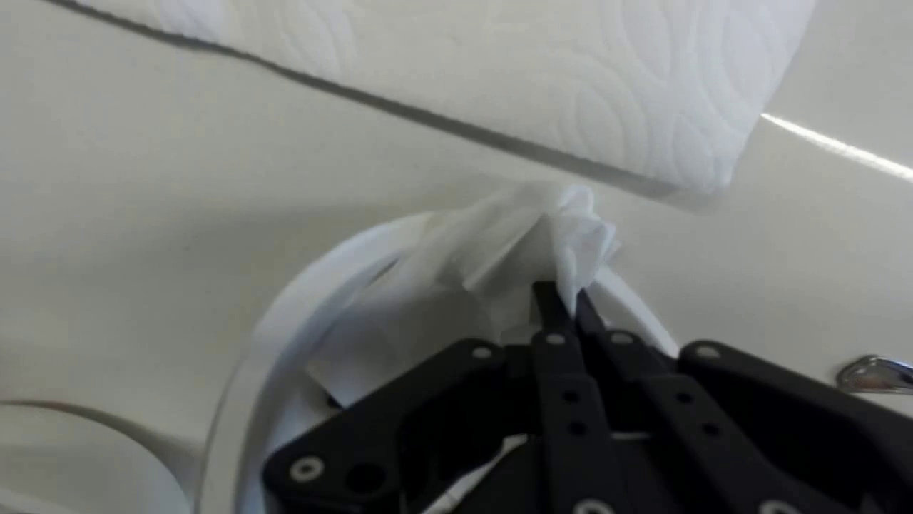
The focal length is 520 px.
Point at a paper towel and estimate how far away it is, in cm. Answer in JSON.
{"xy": [524, 238], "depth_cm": 17.5}
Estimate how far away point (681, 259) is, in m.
0.185
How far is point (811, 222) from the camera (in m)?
0.180
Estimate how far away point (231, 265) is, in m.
0.174
